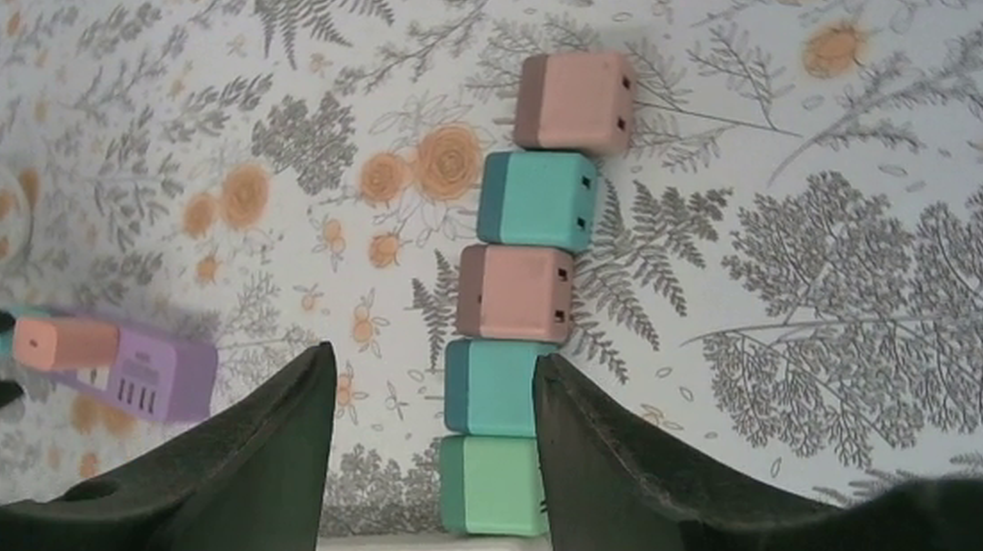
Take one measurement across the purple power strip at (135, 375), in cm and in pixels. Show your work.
True size ≈ 5.2 cm
Edges: (125, 410), (149, 328)
Size in the image = √((149 - 125)² + (410 - 328)²) = 85 px
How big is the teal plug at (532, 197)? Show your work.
True size ≈ 4.9 cm
Edges: (482, 191), (594, 205)
Size in the image = √((594 - 482)² + (205 - 191)²) = 113 px
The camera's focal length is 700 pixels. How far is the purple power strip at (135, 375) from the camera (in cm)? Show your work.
Distance = focal length · true size / size in the image = 700 · 5.2 / 85 = 42.8 cm
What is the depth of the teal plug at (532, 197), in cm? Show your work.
Distance = focal length · true size / size in the image = 700 · 4.9 / 113 = 30.4 cm
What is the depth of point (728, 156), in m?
0.28
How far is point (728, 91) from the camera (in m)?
0.29
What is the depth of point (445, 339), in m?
0.35
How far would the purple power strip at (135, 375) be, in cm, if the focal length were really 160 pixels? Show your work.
Distance = focal length · true size / size in the image = 160 · 5.2 / 85 = 9.8 cm
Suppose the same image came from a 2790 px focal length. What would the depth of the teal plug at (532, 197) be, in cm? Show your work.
Distance = focal length · true size / size in the image = 2790 · 4.9 / 113 = 121.0 cm
